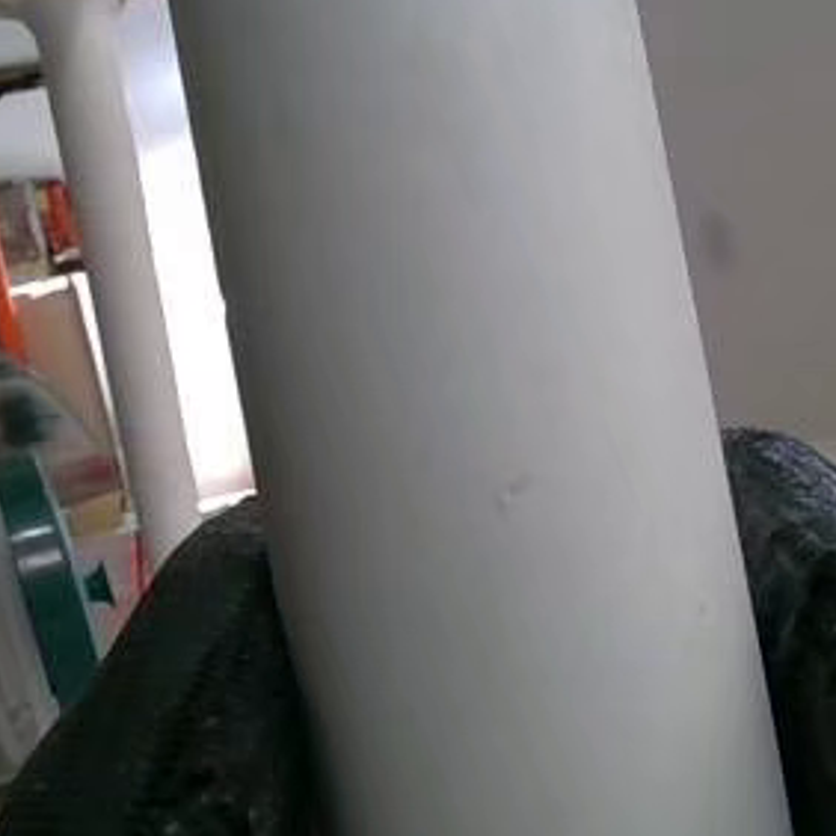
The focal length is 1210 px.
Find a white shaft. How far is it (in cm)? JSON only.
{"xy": [446, 223], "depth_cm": 6.3}
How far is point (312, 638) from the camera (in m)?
0.070
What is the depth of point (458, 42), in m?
0.063
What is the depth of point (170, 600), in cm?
7.5
